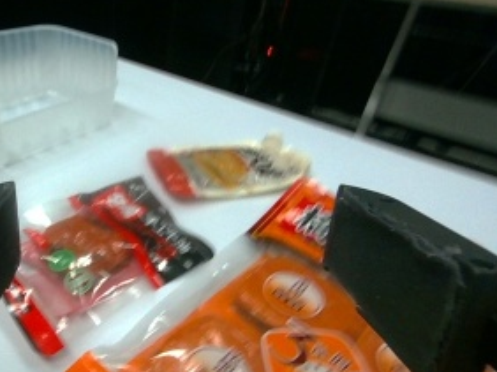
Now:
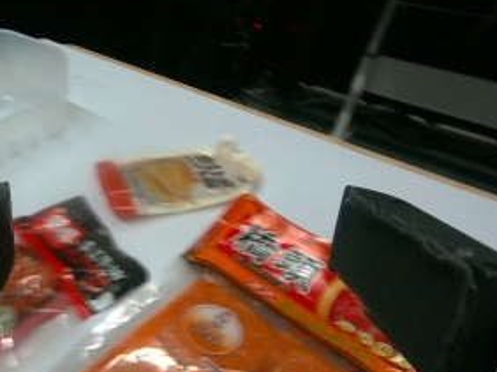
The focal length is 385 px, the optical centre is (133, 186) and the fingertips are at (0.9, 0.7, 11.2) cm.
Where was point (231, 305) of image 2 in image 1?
[307, 274]
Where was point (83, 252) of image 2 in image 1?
[149, 227]
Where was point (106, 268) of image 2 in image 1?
[173, 241]
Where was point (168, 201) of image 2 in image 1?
[223, 186]
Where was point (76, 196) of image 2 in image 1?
[136, 177]
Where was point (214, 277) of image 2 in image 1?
[283, 251]
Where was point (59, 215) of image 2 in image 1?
[120, 194]
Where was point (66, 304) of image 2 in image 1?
[139, 271]
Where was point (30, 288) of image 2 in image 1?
[104, 255]
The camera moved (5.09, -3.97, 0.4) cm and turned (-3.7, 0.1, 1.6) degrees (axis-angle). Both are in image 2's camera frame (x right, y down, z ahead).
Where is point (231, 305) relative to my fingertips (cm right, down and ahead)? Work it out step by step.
Same point in image 1: (307, 274)
Lens distortion: small
Without the rotation = (307, 274) rotated by (3.7, -0.1, -1.6) degrees = (306, 243)
Shift in x = 306 - 231 = 75 px
Pixels from centre = 306 - 133 = 173 px
Depth = (focal length * move right - pixels from centre * move ahead) / shift = (385 * 5.09 - 173 * 0.4) / 75 = (1959.65 - 69.2) / 75 = 1890.45 / 75 = 25.2 cm
Right of the camera = (x - centre x) * depth / focal length = (231 - 133) * 25.2 / 385 = 6.4 cm
Down from the camera = (y - centre y) * depth / focal length = (305 - 186) * 25.2 / 385 = 7.8 cm
Offset = (right, down, depth) - fingertips = (6.4, 7.8, 25.2) - (0.9, 0.7, 11.2) = (5.5, 7.1, 14.0) cm
If I closed now, would that point be between the fingertips? no
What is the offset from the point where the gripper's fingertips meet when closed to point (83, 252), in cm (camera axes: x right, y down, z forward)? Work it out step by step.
Same point in image 1: (149, 227)
Lens distortion: small
Without the rotation = (149, 227) rotated by (3.7, -0.1, -1.6) degrees = (149, 202)
Shift in x = 149 - 83 = 66 px
Pixels from centre = 149 - 133 = 16 px
Depth = (focal length * move right - pixels from centre * move ahead) / shift = (385 * 5.09 - 16 * 0.4) / 66 = (1959.65 - 6.4) / 66 = 1953.25 / 66 = 29.6 cm
Right of the camera = (x - centre x) * depth / focal length = (83 - 133) * 29.6 / 385 = -3.8 cm
Down from the camera = (y - centre y) * depth / focal length = (252 - 186) * 29.6 / 385 = 5.1 cm
Offset = (right, down, depth) - fingertips = (-3.8, 5.1, 29.6) - (0.9, 0.7, 11.2) = (-4.7, 4.4, 18.4) cm
If I closed now, would that point be between the fingertips? no
